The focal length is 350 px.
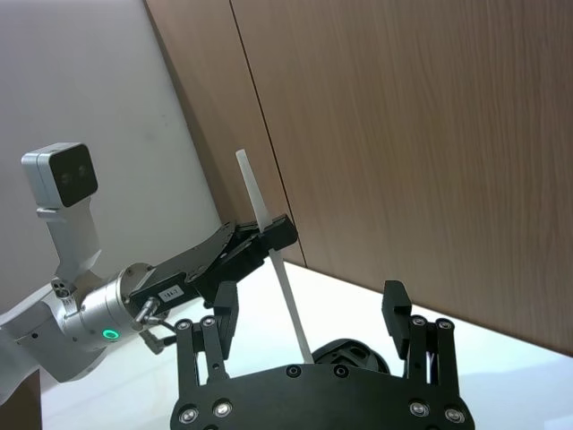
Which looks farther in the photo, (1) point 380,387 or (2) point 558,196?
(2) point 558,196

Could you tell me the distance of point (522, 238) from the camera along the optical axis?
0.378 meters

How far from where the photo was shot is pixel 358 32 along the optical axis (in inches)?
16.81

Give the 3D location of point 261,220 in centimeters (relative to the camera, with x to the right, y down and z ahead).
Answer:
(-1.9, 0.4, 25.6)

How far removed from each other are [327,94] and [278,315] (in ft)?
1.244

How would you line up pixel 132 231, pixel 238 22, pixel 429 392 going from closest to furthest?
pixel 429 392 → pixel 238 22 → pixel 132 231

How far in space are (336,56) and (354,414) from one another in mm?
456

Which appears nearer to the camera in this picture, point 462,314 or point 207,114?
point 462,314

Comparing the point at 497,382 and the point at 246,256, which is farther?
the point at 497,382

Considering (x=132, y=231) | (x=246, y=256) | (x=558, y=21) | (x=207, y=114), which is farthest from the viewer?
(x=132, y=231)

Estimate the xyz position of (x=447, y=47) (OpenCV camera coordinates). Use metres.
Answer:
(0.161, -0.170, 0.353)

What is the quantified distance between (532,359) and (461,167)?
0.234 metres

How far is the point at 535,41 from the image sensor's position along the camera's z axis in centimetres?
29.5

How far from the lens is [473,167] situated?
386 mm

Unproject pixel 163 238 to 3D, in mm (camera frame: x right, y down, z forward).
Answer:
(-340, 65, 957)

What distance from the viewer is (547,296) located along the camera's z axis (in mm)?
382

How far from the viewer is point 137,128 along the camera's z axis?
2.868ft

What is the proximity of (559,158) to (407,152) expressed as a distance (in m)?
0.160

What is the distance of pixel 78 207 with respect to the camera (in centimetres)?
27.4

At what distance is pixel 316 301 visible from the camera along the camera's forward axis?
631 mm

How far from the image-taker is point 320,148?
1.864 ft

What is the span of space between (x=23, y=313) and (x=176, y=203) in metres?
0.675

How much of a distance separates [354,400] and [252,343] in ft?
1.626
